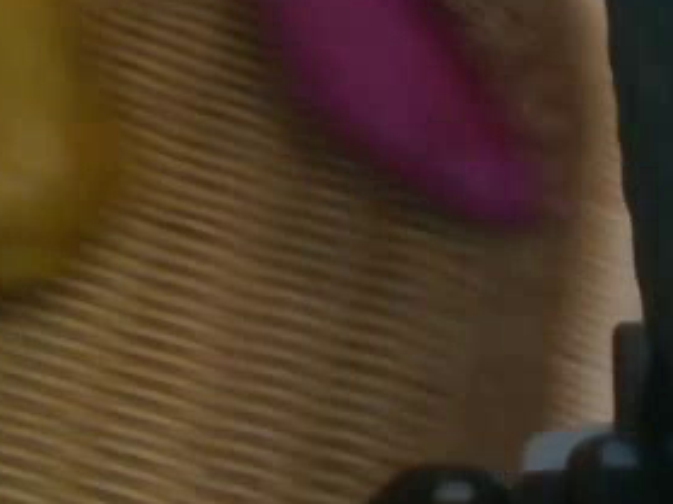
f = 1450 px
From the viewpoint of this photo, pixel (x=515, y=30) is 366 millimeters away.
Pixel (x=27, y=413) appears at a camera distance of 395 millimeters.
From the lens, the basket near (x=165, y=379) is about 389 millimeters away.
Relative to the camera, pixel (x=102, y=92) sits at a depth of 393 millimeters.
